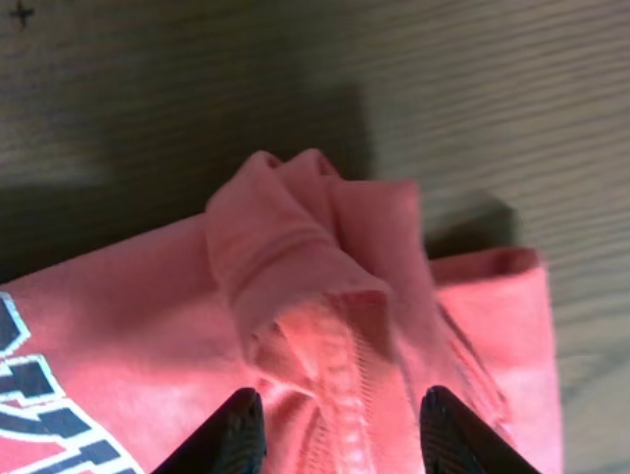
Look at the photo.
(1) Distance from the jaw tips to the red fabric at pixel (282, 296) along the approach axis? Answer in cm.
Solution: 2.3cm
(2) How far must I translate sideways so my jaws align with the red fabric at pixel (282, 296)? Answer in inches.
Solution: Left 0.5in
